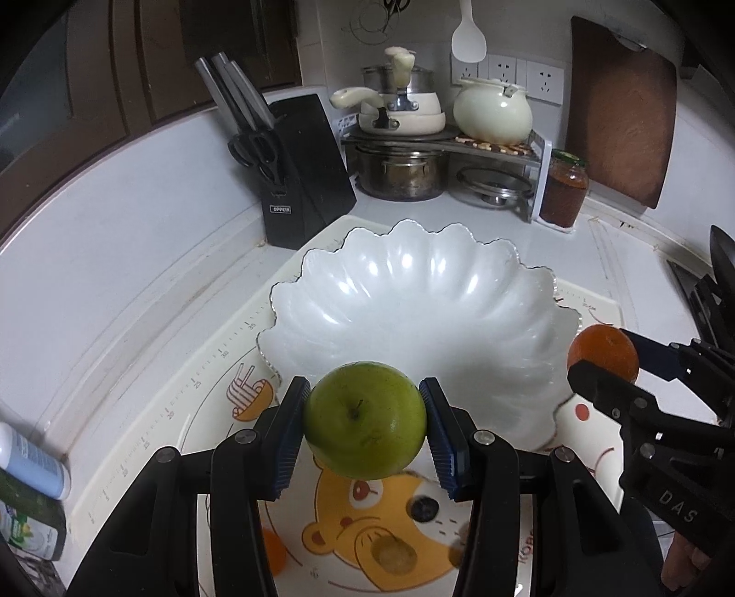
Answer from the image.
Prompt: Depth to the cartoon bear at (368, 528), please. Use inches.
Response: 6.7 inches.

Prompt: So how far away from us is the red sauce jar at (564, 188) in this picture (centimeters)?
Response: 38.6 centimeters.

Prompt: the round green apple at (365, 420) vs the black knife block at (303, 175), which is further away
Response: The black knife block.

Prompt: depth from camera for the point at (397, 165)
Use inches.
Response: 18.7 inches.

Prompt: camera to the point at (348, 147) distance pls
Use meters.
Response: 0.518 meters.

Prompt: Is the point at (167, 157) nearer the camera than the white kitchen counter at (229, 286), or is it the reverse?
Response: The point at (167, 157).

